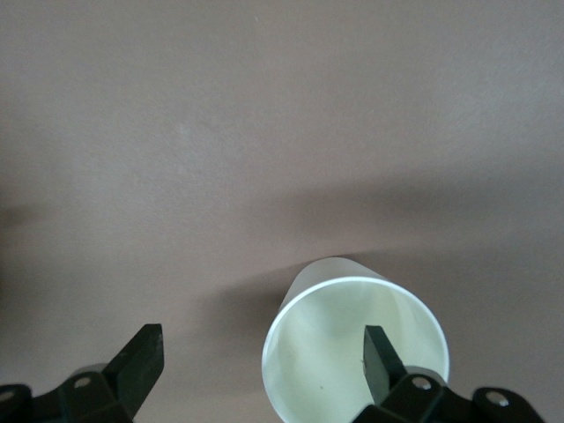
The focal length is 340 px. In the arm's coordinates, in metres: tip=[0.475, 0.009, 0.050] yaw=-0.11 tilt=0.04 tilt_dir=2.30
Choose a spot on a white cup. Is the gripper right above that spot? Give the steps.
White cup: at (314, 379)
Spot straight below the gripper: (263, 344)
Error right in the image ≈ 0.025 m
Error up in the image ≈ -0.028 m
Image right, in the arm's axes = (cos(yaw), sin(yaw)) = (cos(-0.11), sin(-0.11)) = (0.994, -0.110)
Image up, in the arm's axes = (-sin(yaw), cos(yaw)) = (0.110, 0.994)
Move = error right · image right + error up · image up = 0.025 · (0.994, -0.110) + (-0.028) · (0.110, 0.994) = (0.022, -0.031) m
New position = tip + move = (0.475, 0.009) + (0.022, -0.031) = (0.497, -0.022) m
Distance to move = √(0.022² + (-0.031)²) = 0.038 m
Lined up (within 0.02 m)? 0.038 ≥ 0.02, so no
